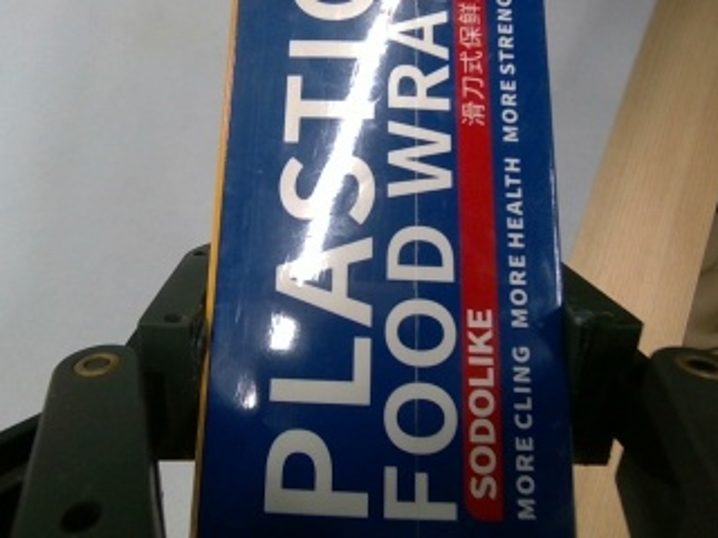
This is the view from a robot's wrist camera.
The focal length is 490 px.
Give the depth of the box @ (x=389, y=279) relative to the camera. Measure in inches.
3.1
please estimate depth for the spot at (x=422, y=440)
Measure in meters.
0.073
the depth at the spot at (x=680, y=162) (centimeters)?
26.9
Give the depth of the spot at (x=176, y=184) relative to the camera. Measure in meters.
0.193
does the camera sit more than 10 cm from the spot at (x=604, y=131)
yes
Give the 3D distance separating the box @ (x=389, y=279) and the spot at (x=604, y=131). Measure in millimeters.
203
